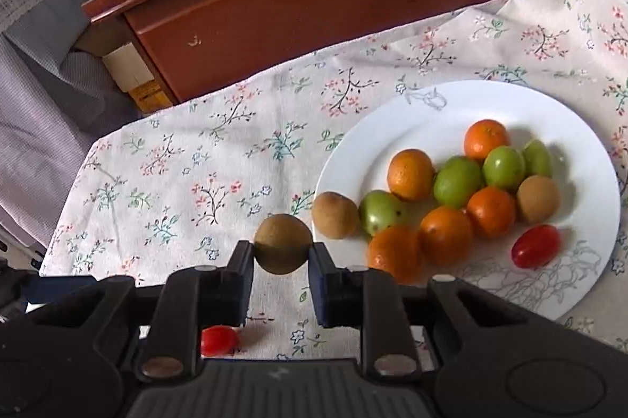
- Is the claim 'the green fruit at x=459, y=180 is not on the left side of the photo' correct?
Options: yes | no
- yes
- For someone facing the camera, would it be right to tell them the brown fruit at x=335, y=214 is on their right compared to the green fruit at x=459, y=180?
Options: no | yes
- yes
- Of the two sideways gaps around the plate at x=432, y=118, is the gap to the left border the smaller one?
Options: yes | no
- no
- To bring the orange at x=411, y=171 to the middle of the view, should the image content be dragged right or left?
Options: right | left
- left
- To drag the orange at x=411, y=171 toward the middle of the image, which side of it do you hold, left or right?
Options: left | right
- left
